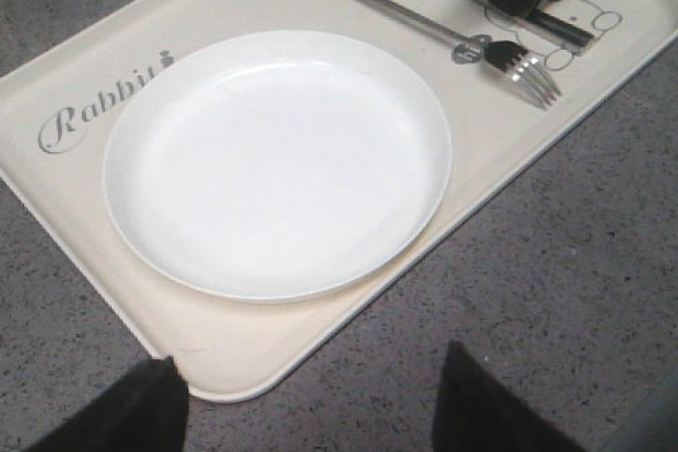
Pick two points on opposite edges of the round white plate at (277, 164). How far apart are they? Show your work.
Real size: about 18.2 cm
Edge pixels: (105, 166), (449, 166)
Size in pixels = 449 - 105 = 344 px
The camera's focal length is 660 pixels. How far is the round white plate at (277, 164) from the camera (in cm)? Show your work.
Distance from the camera = focal length * real size / size in pixels = 660 * 18.2 / 344 = 34.9 cm
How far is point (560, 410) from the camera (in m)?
0.28
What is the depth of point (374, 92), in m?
0.38
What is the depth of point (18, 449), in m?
0.29
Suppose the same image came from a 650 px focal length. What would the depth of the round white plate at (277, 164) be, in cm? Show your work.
Distance from the camera = focal length * real size / size in pixels = 650 * 18.2 / 344 = 34.4 cm
